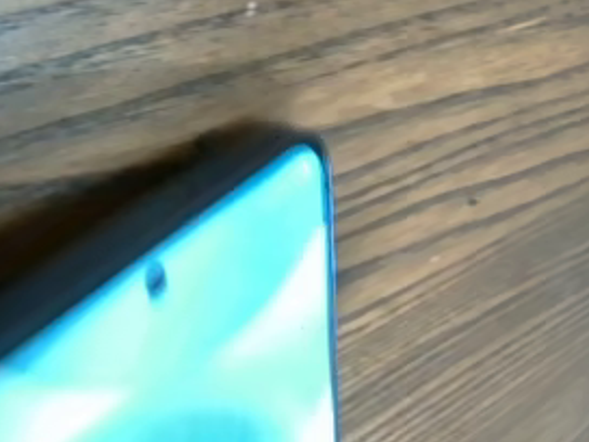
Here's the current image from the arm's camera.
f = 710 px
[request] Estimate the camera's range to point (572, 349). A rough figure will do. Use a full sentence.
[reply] Point (572, 349) appears at a camera distance of 22 centimetres.
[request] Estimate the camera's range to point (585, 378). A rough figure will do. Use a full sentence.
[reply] Point (585, 378) appears at a camera distance of 24 centimetres.
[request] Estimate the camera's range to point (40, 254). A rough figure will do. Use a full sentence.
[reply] Point (40, 254) appears at a camera distance of 9 centimetres.
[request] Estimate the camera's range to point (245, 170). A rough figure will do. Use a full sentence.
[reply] Point (245, 170) appears at a camera distance of 10 centimetres.
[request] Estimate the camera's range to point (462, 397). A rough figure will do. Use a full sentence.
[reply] Point (462, 397) appears at a camera distance of 19 centimetres.
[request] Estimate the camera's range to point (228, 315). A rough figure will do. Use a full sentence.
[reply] Point (228, 315) appears at a camera distance of 10 centimetres.
